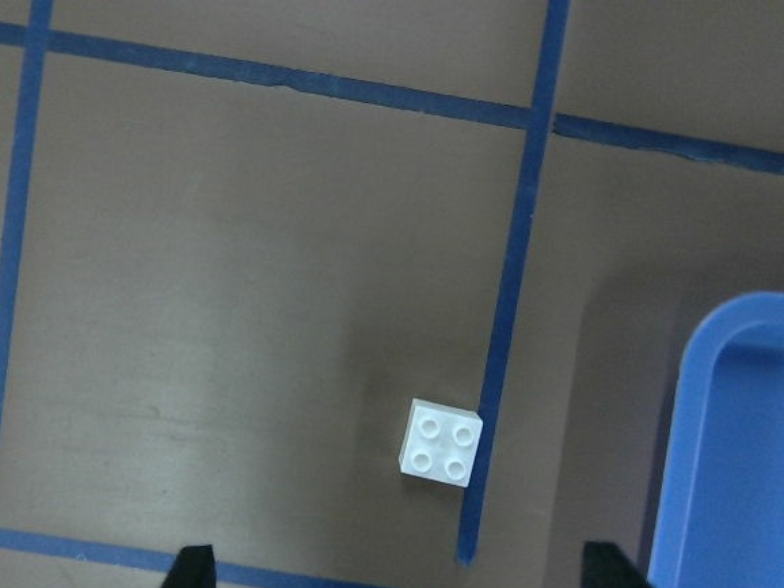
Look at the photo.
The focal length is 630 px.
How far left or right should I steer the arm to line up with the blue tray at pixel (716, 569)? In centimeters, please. Right: 17 cm
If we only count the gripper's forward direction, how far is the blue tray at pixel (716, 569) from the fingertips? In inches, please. 6 in
